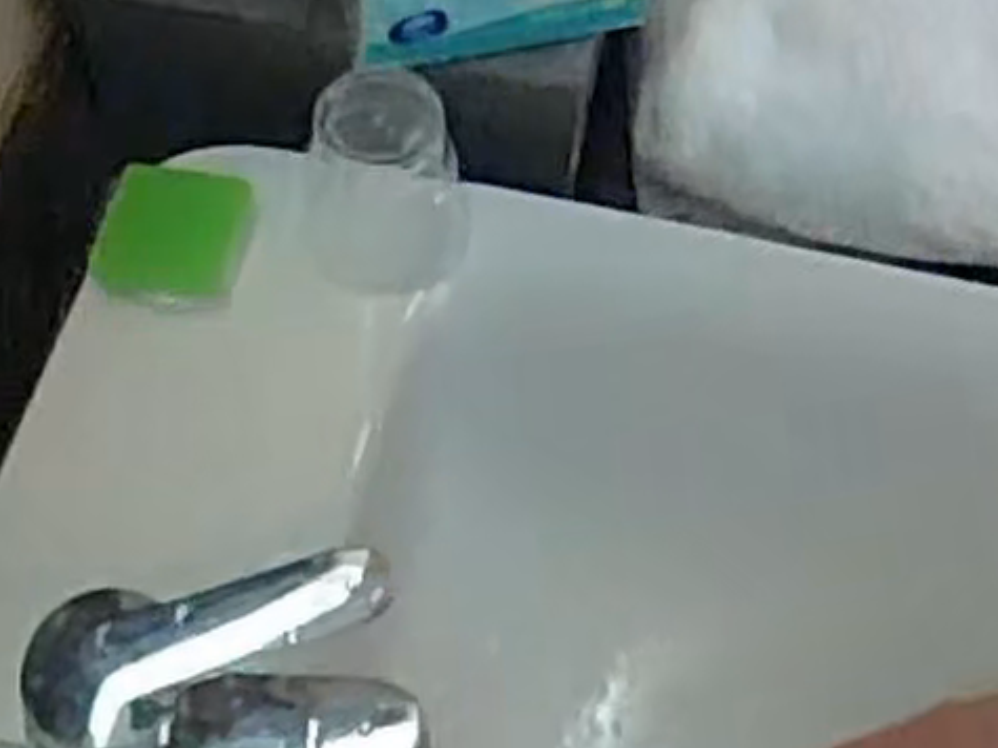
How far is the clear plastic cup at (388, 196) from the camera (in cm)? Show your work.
Edges: (388, 69), (388, 295)
Actual size ≈ 8.9 cm
Size in the image = 295 − 69 = 226 px
Focal length ≈ 1630 px
Distance = focal length × actual size / size in the image = 1630 × 8.9 / 226 = 64.2 cm
